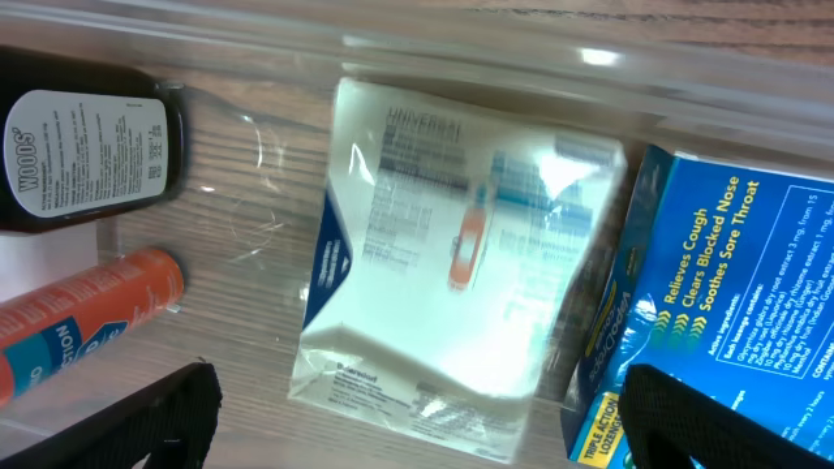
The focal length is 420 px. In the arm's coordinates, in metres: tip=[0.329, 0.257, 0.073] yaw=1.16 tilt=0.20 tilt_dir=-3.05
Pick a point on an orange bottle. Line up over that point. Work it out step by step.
Orange bottle: at (61, 319)
Spot straight below the gripper: (425, 314)
Offset right in the picture ≈ -0.122 m
Offset up in the picture ≈ -0.006 m
Picture right, in the arm's axes = (cos(yaw), sin(yaw)) = (cos(1.16), sin(1.16)) = (0.399, 0.917)
Picture up, in the arm's axes = (-sin(yaw), cos(yaw)) = (-0.917, 0.399)
Move = offset right × picture right + offset up × picture up = -0.122 × (0.399, 0.917) + (-0.006) × (-0.917, 0.399) = (-0.043, -0.114) m
New position = tip + move = (0.329, 0.257) + (-0.043, -0.114) = (0.286, 0.143) m
Length of the move = √((-0.043)² + (-0.114)²) = 0.122 m
Lined up to begin with (within 0.02 m)? 0.122 ≥ 0.02, so no
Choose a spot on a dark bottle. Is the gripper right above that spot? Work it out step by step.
Dark bottle: at (91, 119)
Spot straight below the gripper: (425, 314)
Offset right in the picture ≈ -0.103 m
Offset up in the picture ≈ 0.059 m
Picture right, in the arm's axes = (cos(yaw), sin(yaw)) = (cos(1.16), sin(1.16)) = (0.399, 0.917)
Picture up, in the arm's axes = (-sin(yaw), cos(yaw)) = (-0.917, 0.399)
Move = offset right × picture right + offset up × picture up = -0.103 × (0.399, 0.917) + 0.059 × (-0.917, 0.399) = (-0.095, -0.071) m
New position = tip + move = (0.329, 0.257) + (-0.095, -0.071) = (0.234, 0.186) m
Length of the move = √((-0.095)² + (-0.071)²) = 0.119 m
Lined up (within 0.02 m)? 0.119 ≥ 0.02, so no
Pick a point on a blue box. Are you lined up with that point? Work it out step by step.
Blue box: at (717, 312)
Spot straight below the gripper: (425, 314)
Offset right in the picture ≈ 0.087 m
Offset up in the picture ≈ 0.004 m
Picture right, in the arm's axes = (cos(yaw), sin(yaw)) = (cos(1.16), sin(1.16)) = (0.399, 0.917)
Picture up, in the arm's axes = (-sin(yaw), cos(yaw)) = (-0.917, 0.399)
Move = offset right × picture right + offset up × picture up = 0.087 × (0.399, 0.917) + 0.004 × (-0.917, 0.399) = (0.031, 0.081) m
New position = tip + move = (0.329, 0.257) + (0.031, 0.081) = (0.360, 0.338) m
Length of the move = √(0.031² + 0.081²) = 0.087 m
Lined up (within 0.02 m)? 0.087 ≥ 0.02, so no
